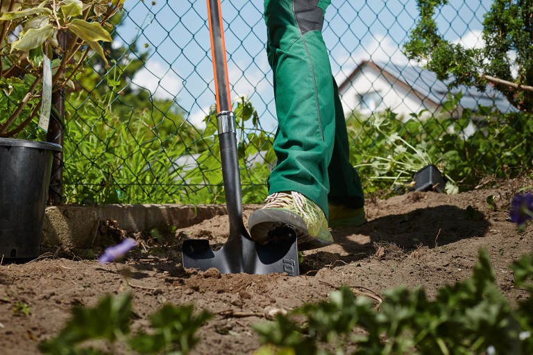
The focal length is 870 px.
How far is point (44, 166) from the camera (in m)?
1.90
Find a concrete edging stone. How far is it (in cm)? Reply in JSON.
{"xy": [125, 215], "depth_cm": 231.6}
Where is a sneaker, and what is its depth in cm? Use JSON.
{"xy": [290, 220], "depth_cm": 186.2}
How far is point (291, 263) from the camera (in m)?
1.87
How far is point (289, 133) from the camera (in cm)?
197.6
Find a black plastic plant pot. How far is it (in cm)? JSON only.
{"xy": [429, 179], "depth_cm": 279.4}
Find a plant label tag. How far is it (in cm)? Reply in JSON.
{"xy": [46, 93], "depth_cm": 184.6}
